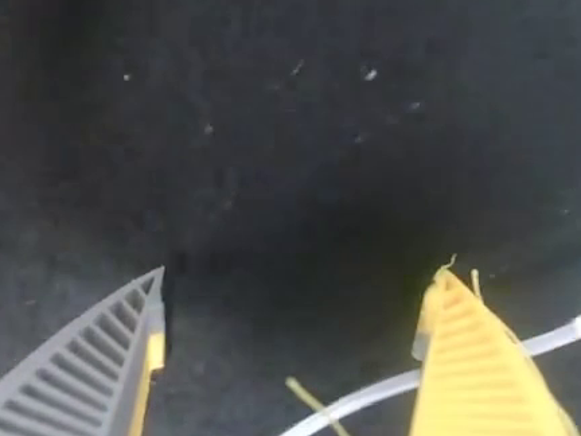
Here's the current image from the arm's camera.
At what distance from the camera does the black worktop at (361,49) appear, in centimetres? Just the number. 11.7
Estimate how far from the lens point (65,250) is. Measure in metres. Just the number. 0.126
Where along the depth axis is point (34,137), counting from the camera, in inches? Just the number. 4.7
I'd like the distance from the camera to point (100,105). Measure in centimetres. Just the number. 11.8
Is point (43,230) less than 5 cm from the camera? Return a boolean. false
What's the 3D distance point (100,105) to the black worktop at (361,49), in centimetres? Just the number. 5.2
